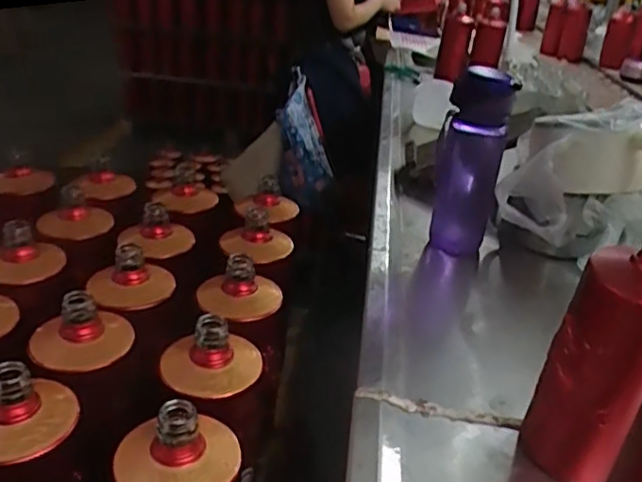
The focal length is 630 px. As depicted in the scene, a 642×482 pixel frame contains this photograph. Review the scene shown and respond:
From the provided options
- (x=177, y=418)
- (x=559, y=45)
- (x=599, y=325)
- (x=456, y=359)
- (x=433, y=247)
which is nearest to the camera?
(x=177, y=418)

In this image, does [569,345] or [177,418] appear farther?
[569,345]

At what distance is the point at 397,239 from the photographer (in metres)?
0.838

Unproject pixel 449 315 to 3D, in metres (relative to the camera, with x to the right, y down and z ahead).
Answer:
(0.148, 0.085, 0.723)

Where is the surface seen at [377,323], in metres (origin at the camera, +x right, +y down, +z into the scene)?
(0.057, 0.084, 0.642)

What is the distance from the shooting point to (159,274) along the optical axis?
598 millimetres

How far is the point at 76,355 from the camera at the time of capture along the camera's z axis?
48.7cm

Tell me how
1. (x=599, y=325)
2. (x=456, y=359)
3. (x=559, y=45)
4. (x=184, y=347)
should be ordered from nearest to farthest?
(x=599, y=325) → (x=184, y=347) → (x=456, y=359) → (x=559, y=45)

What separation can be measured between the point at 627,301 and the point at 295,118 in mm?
1023

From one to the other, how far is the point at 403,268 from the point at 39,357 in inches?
17.12

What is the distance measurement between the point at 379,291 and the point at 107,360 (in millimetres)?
313

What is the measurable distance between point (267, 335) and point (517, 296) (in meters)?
0.334

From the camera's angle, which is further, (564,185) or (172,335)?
(564,185)

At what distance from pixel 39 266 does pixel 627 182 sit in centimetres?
67.8

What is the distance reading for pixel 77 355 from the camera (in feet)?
1.600

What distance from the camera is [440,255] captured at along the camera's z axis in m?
0.814

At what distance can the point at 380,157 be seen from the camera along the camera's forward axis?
1.075 meters

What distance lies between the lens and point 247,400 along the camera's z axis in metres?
0.486

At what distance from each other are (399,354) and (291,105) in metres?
0.833

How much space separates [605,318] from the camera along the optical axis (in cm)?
44.1

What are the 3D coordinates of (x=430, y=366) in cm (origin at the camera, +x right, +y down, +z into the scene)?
(10.8, 12.3, 61.8)

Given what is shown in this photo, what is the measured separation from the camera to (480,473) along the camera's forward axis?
51.3 centimetres

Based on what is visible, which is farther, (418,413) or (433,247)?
(433,247)
